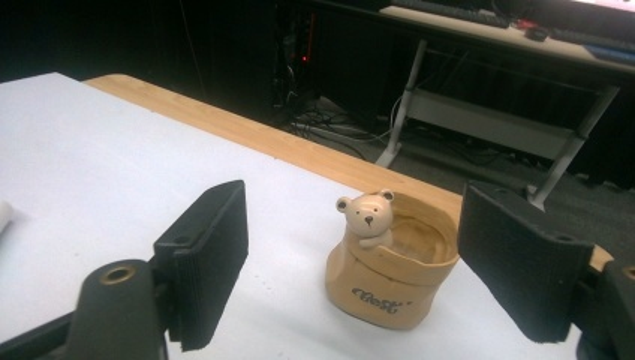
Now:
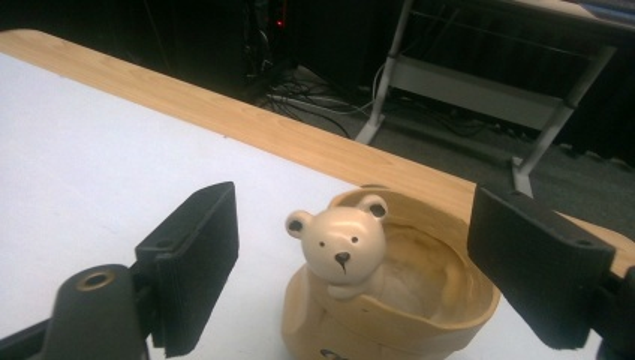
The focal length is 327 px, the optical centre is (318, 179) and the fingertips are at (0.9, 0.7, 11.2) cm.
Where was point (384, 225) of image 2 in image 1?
[392, 207]
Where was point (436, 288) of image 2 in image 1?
[429, 258]
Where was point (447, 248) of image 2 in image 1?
[436, 231]
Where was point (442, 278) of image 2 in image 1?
[432, 252]
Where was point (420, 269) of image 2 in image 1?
[419, 249]
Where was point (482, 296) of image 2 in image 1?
[454, 254]
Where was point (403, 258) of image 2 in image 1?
[407, 242]
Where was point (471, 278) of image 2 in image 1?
[449, 247]
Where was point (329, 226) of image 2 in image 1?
[361, 204]
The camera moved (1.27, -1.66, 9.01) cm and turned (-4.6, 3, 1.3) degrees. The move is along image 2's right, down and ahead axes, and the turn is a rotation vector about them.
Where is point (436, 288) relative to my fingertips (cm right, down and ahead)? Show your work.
Same point in image 1: (429, 258)
Lens distortion: small
Corrected for the turn = (429, 258) rotated by (4.6, -3, -1.3) degrees = (410, 227)
Disparity in y = 227 − 288 = -61 px
Pixels from centre = 227 − 179 = 48 px
Depth = (focal length × move down − pixels from centre × move ahead) / disparity = (327 × (-1.66) − 48 × 9.01) / (-61) = (-542.82 − 432.48) / (-61) = -975.3 / (-61) = 16.0 cm
Right of the camera = (x − centre x) × depth / focal length = (436 − 318) × 16.0 / 327 = 5.8 cm
Down from the camera = (y − centre y) × depth / focal length = (288 − 179) × 16.0 / 327 = 5.3 cm
Offset = (right, down, depth) − fingertips = (5.8, 5.3, 16.0) − (0.9, 0.7, 11.2) = (4.9, 4.6, 4.8) cm
Between the fingers? no
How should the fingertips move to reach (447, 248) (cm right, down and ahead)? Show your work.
Same point in image 1: (436, 231)
Lens distortion: small
Corrected for the turn = (436, 231) rotated by (4.6, -3, -1.3) degrees = (417, 201)
Disparity in y = 201 − 248 = -47 px
Pixels from centre = 201 − 179 = 22 px
Depth = (focal length × move down − pixels from centre × move ahead) / disparity = (327 × (-1.66) − 22 × 9.01) / (-47) = (-542.82 − 198.22) / (-47) = -741.04 / (-47) = 15.8 cm
Right of the camera = (x − centre x) × depth / focal length = (447 − 318) × 15.8 / 327 = 6.2 cm
Down from the camera = (y − centre y) × depth / focal length = (248 − 179) × 15.8 / 327 = 3.3 cm
Offset = (right, down, depth) − fingertips = (6.2, 3.3, 15.8) − (0.9, 0.7, 11.2) = (5.3, 2.6, 4.6) cm
Between the fingers? no
